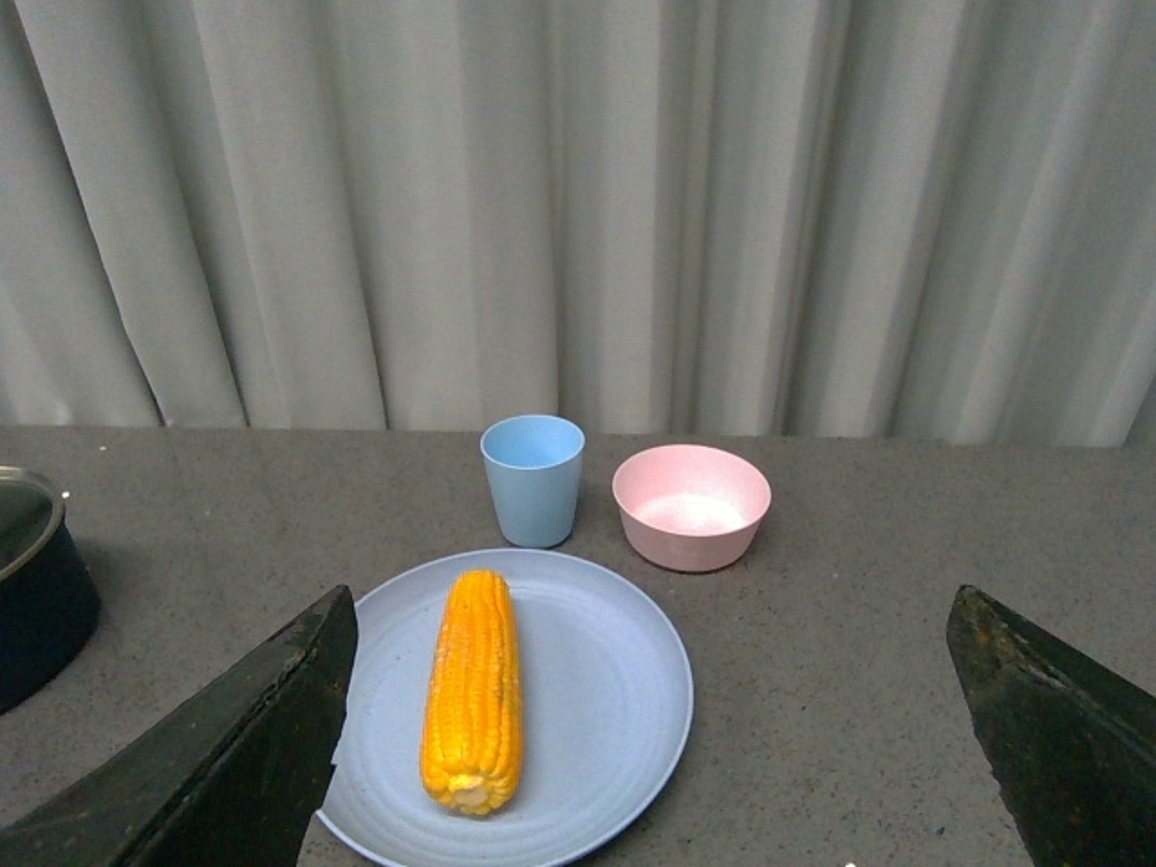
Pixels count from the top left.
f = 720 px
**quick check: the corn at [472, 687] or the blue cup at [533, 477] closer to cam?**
the corn

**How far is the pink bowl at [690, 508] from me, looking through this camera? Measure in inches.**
23.2in

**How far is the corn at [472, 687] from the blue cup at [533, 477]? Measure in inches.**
6.6in

